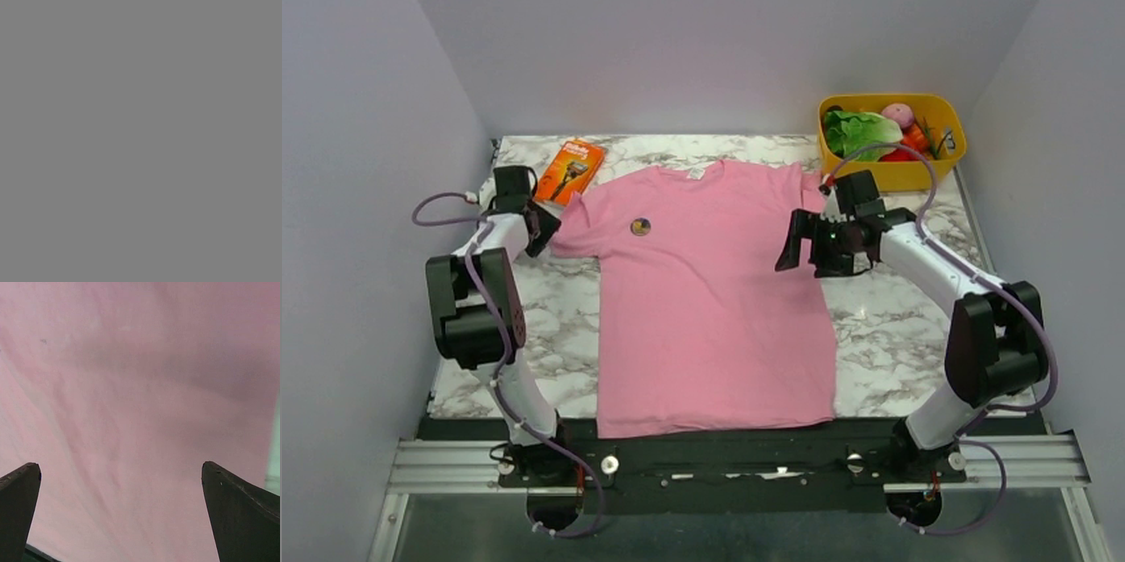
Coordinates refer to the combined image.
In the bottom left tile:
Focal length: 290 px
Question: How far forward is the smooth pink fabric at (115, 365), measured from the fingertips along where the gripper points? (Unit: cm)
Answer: 9.6 centimeters.

